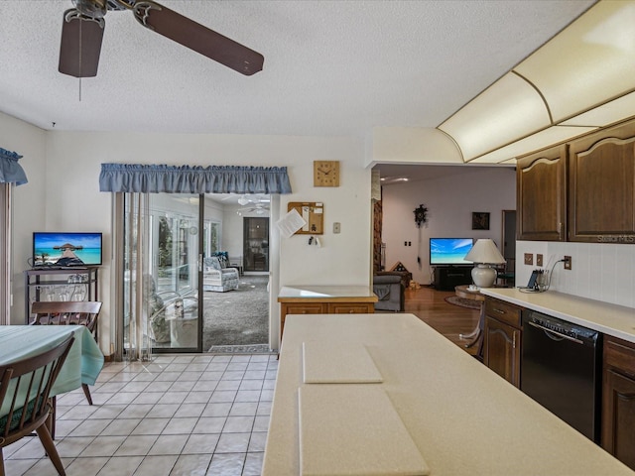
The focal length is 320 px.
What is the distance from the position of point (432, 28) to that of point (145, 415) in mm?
3090

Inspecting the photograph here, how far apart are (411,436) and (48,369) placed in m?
1.98

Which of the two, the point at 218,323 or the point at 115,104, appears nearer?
the point at 115,104

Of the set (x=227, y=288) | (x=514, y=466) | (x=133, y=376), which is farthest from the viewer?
(x=227, y=288)

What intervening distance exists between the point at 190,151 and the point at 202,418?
254cm

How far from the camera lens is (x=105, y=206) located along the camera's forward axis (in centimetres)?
340

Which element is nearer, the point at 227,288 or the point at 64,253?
the point at 64,253

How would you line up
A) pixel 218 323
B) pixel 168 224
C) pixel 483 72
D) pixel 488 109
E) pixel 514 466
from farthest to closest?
pixel 218 323 → pixel 168 224 → pixel 488 109 → pixel 483 72 → pixel 514 466

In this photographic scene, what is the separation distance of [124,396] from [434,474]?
286cm

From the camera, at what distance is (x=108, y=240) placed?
3387 mm

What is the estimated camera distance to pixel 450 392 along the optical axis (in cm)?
97

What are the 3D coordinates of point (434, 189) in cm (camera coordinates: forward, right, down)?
(815, 292, -121)

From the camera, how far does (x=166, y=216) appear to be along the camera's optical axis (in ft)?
11.9

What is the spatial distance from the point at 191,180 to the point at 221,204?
19.5 ft

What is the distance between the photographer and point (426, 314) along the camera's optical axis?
5.26 m

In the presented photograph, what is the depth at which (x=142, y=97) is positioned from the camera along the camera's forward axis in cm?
251

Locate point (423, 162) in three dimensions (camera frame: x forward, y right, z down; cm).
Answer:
(315, 103, -74)

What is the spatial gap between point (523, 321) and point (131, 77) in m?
3.16

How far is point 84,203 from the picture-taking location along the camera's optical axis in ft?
11.1

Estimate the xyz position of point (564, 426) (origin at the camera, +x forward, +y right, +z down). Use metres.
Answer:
(0.79, 0.60, 0.46)

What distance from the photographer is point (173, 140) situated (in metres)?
3.43

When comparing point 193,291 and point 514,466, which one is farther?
point 193,291

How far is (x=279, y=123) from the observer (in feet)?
10.2
